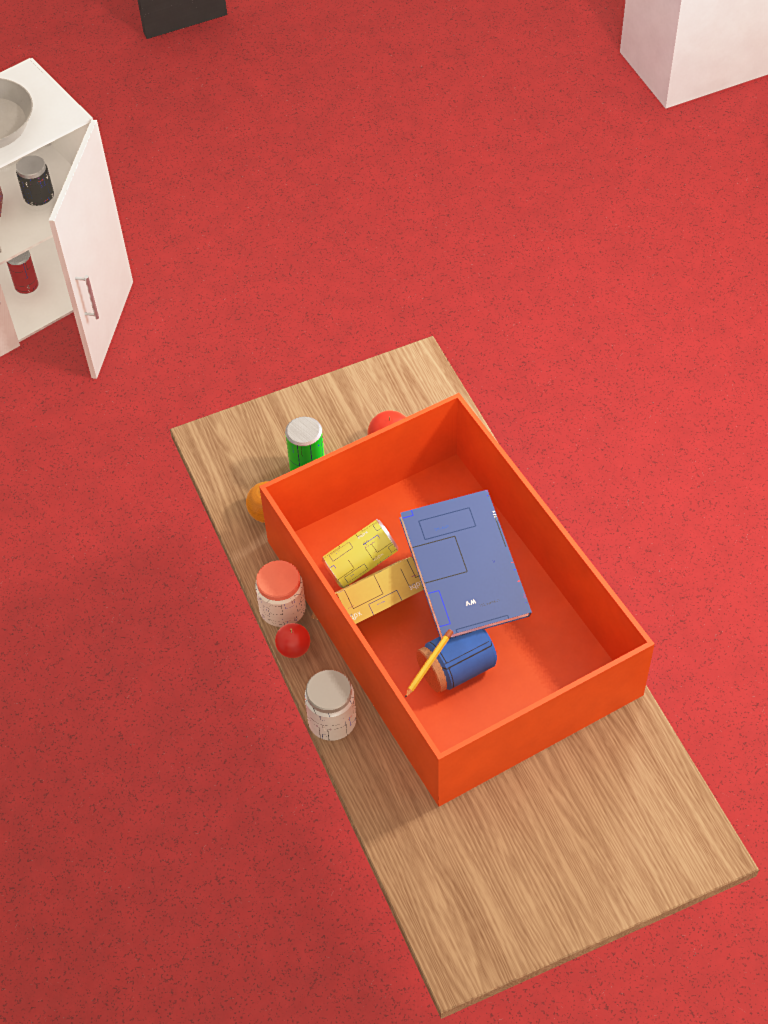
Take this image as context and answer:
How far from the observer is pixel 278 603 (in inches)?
108.68

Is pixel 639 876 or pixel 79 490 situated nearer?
pixel 639 876

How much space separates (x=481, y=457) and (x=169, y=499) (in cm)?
133.7

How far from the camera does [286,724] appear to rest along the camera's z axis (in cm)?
367.9

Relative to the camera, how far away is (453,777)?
256.8 cm

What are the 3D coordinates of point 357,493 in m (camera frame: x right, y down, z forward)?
(-0.048, -0.034, 2.952)

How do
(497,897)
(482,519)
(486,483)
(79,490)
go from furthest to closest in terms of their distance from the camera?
1. (79,490)
2. (486,483)
3. (482,519)
4. (497,897)

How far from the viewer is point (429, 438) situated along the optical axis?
2942mm

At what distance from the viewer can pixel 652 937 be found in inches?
132.78

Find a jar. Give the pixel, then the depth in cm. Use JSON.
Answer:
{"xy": [280, 593], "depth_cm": 275.0}

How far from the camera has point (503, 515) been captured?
9.657ft

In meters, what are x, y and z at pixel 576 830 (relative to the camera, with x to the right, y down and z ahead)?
(0.307, 0.508, 2.596)

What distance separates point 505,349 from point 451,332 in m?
0.15

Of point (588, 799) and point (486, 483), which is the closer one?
point (588, 799)

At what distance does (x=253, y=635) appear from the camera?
3.81m

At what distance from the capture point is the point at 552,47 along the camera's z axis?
16.345 feet

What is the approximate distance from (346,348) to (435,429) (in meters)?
1.43

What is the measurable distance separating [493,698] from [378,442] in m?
0.49
